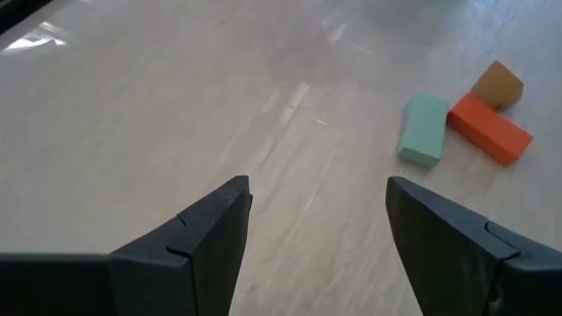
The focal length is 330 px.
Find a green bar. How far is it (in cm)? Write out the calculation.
Pixel: (422, 130)
Edges: (401, 126), (444, 134)
Apparent span = √((444 − 401)² + (134 − 126)²) = 44 px
Physical span ≈ 3.2 cm
Distance from the camera = focal length × physical span / apparent span = 330 × 3.2 / 44 = 24.0 cm
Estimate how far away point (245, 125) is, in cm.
26.9
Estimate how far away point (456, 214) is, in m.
0.075
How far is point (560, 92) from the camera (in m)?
0.303
